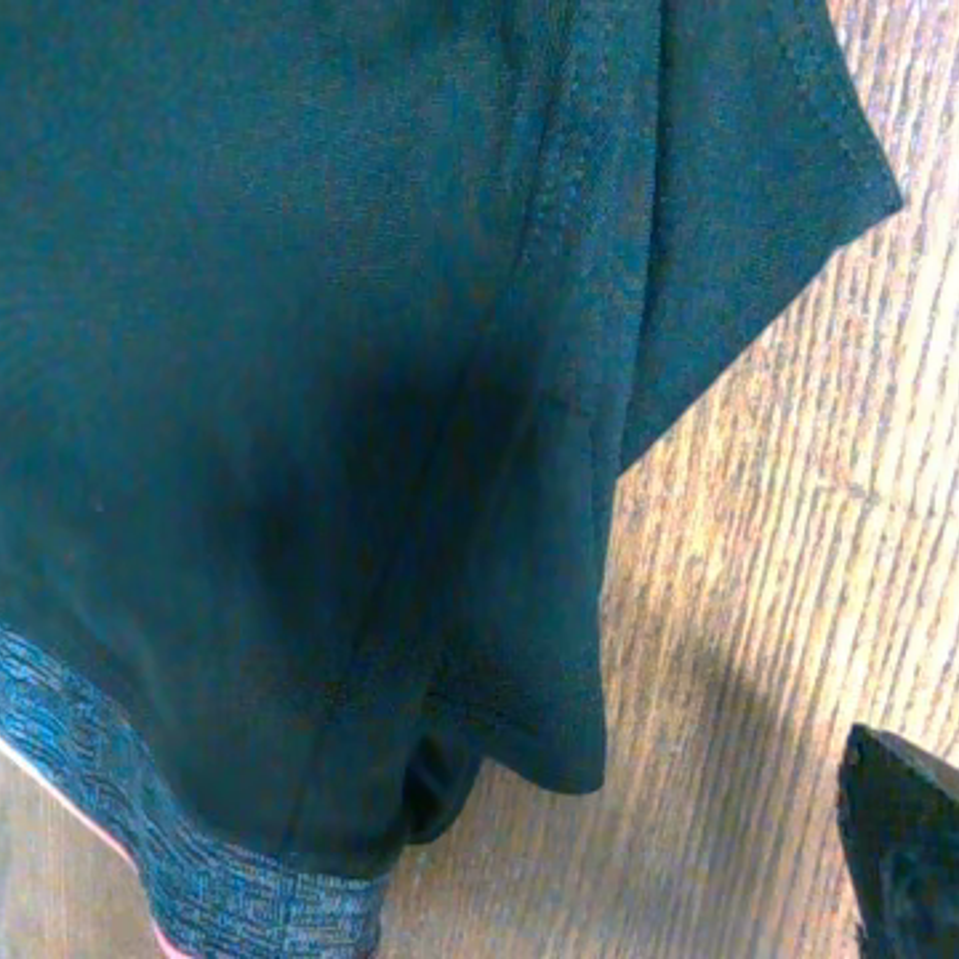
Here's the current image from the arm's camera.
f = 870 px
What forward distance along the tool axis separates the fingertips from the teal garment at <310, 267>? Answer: 0.073 m.
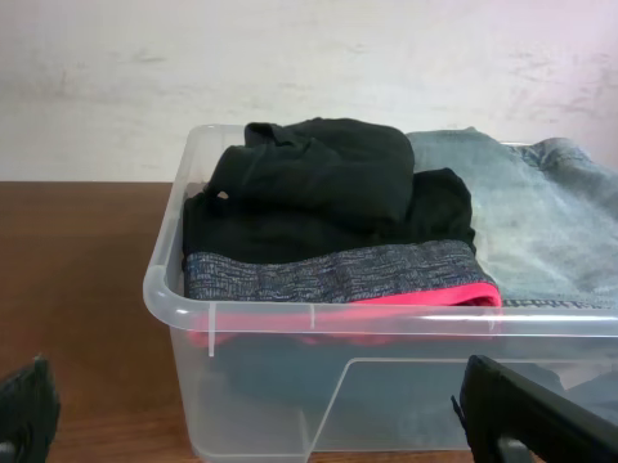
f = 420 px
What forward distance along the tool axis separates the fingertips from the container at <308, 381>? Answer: 0.086 m.
